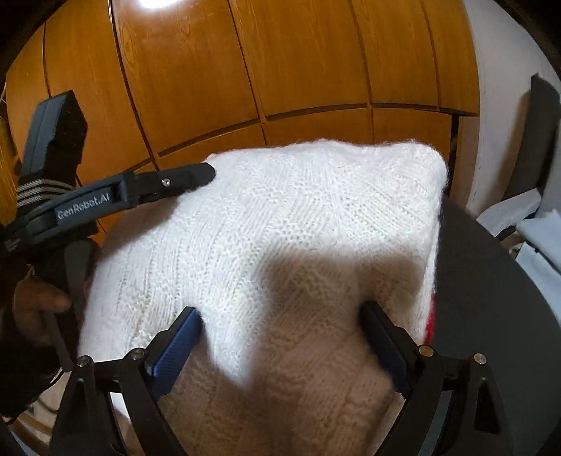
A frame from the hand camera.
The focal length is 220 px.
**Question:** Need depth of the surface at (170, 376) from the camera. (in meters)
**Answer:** 0.063 meters

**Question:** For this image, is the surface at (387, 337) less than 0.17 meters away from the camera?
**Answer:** yes

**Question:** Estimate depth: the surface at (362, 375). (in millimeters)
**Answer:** 74 millimeters

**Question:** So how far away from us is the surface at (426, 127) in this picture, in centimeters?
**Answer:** 47.0 centimeters

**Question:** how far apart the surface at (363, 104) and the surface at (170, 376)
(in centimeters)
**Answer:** 61.0 centimeters

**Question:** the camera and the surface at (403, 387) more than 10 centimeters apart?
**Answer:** no

